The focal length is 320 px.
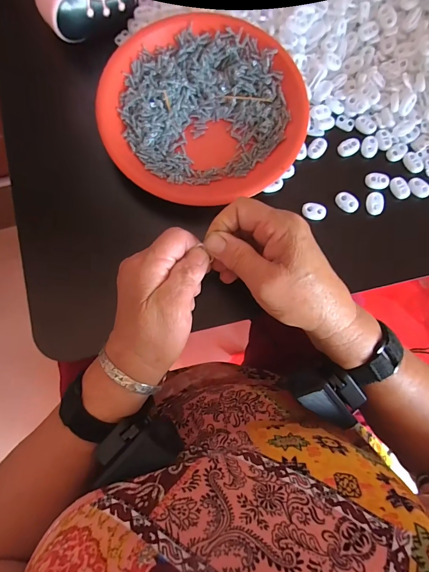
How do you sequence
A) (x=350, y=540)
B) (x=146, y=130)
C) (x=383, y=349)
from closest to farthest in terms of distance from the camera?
(x=350, y=540) → (x=383, y=349) → (x=146, y=130)

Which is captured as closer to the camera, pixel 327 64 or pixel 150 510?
pixel 150 510

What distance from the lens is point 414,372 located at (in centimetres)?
25.9

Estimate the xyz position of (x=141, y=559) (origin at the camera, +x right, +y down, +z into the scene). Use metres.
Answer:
(-0.038, 0.141, 0.166)

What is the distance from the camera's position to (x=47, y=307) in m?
0.30

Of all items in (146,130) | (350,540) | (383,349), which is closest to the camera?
(350,540)

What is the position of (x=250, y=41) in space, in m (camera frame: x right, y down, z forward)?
(0.035, -0.241, 0.318)

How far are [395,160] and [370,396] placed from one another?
23.5 cm

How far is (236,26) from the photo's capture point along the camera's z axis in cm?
31.7

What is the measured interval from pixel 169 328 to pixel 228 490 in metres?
0.11

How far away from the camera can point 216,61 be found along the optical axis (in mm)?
325

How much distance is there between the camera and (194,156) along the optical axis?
32.0cm

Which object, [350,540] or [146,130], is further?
[146,130]

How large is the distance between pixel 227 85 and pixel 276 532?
0.37m

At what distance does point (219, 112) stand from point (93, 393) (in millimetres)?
284

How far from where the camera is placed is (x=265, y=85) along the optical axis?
320 millimetres

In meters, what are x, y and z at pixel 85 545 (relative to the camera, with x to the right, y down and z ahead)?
(-0.071, 0.143, 0.178)

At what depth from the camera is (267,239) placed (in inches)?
9.30

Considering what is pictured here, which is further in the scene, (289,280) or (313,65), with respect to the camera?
(313,65)

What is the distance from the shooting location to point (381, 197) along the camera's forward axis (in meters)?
0.32

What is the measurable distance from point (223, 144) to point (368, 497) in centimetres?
30.9

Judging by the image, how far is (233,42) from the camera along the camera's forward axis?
0.32 m

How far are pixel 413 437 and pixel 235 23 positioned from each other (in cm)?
41.2
